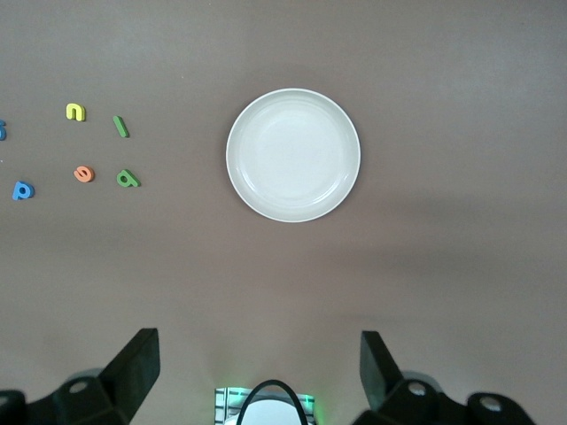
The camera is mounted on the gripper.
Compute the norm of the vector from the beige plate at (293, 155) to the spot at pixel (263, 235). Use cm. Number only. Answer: 14.1
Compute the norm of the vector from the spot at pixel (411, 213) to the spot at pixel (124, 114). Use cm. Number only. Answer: 46.9
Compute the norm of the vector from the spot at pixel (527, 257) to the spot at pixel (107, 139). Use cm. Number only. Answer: 69.8
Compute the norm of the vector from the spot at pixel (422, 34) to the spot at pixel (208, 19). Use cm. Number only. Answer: 29.7
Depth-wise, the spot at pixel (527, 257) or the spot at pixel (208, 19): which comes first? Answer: spot at pixel (208, 19)
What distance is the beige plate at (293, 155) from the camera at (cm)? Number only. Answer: 52.4
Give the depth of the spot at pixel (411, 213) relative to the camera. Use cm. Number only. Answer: 54.3
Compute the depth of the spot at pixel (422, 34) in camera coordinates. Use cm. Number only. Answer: 47.0
